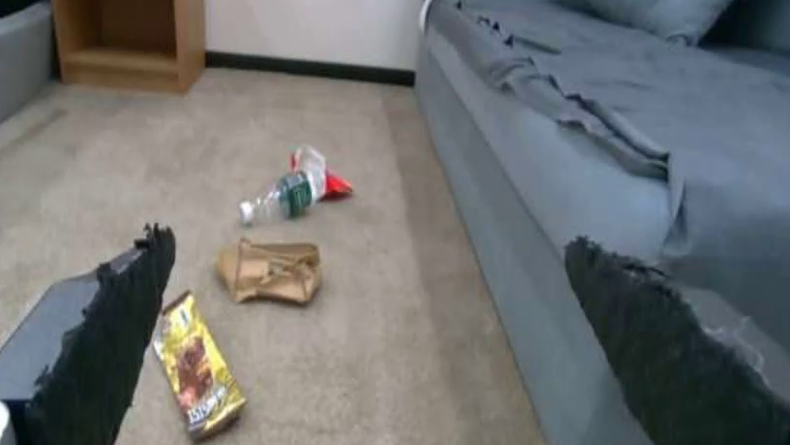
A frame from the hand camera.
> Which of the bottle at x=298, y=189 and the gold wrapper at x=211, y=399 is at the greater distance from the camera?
bottle
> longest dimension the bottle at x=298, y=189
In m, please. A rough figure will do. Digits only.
0.20
